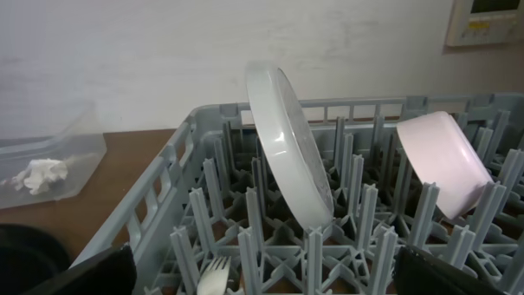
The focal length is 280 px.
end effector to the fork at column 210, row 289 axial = 0.096 meters
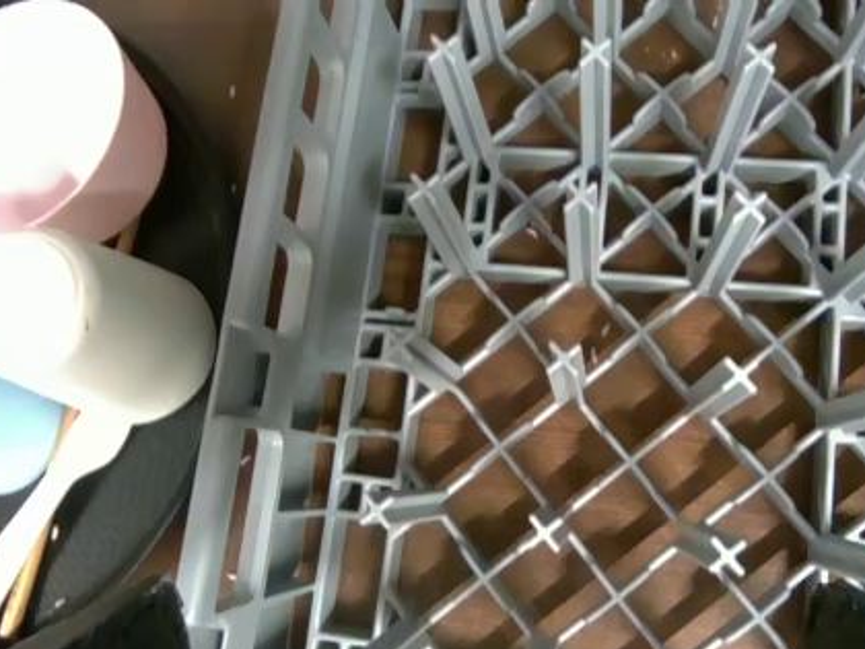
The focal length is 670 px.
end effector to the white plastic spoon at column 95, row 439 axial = 0.203 meters
